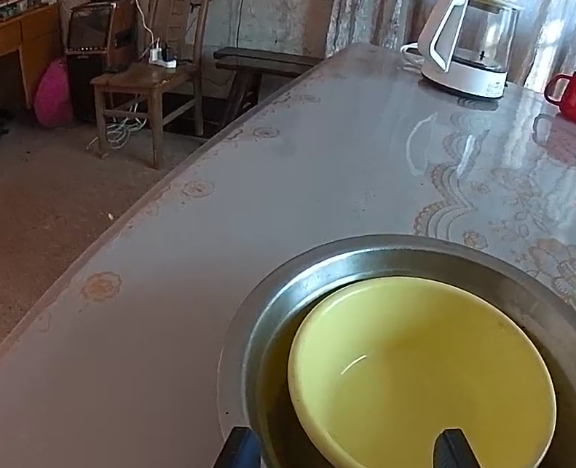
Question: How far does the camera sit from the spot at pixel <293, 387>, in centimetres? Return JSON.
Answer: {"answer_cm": 16.0}

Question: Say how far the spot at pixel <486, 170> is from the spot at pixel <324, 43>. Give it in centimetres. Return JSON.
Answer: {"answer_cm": 173.7}

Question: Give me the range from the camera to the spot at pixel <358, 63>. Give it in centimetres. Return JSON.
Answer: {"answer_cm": 69.2}

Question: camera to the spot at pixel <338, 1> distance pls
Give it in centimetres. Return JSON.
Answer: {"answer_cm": 175.8}

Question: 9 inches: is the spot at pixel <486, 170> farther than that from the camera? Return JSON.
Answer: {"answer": true}

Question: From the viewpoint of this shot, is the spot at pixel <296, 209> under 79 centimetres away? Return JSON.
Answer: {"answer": true}

